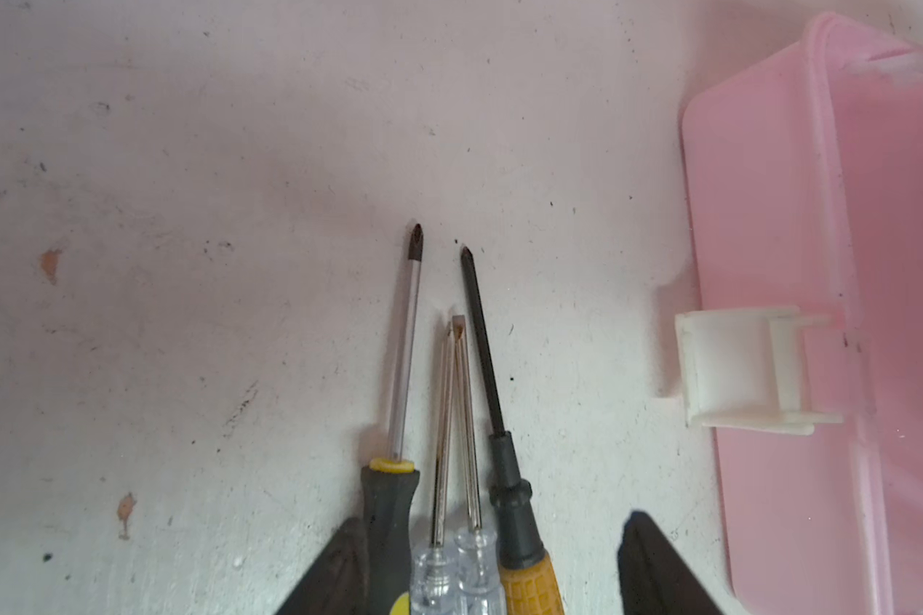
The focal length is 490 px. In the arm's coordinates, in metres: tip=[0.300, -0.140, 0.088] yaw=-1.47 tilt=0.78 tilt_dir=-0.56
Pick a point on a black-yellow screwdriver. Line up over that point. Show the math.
Black-yellow screwdriver: pixel (387, 478)
Where the gripper would land: (374, 470)
Offset right in the image ~ 0.003 m
Offset up in the image ~ -0.002 m
Image right, in the arm's axes = (cos(yaw), sin(yaw)) = (cos(-1.47), sin(-1.47)) = (0.101, -0.995)
Image up, in the arm's axes = (-sin(yaw), cos(yaw)) = (0.995, 0.101)
Move = offset right * image right + offset up * image up = 0.003 * (0.101, -0.995) + (-0.002) * (0.995, 0.101) = (-0.002, -0.003) m
Target = tip + move = (0.300, -0.140) + (-0.002, -0.003) = (0.298, -0.143) m
Length of the move = sqrt((-0.002)**2 + (-0.003)**2) = 0.004 m
Lined up before moving (within 0.02 m)? 0.004 < 0.02, so yes
